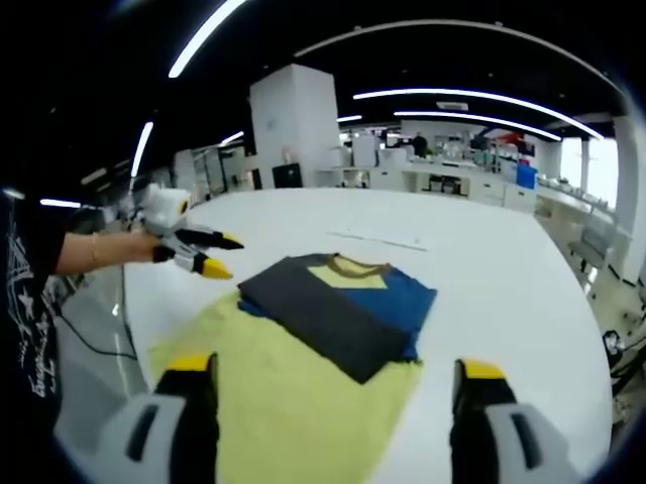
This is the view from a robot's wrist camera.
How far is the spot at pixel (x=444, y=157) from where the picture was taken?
Looks like 453.9cm.

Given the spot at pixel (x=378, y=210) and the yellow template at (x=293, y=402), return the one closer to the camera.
The yellow template at (x=293, y=402) is in front.

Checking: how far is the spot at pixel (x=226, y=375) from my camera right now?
Maybe 22.3cm.

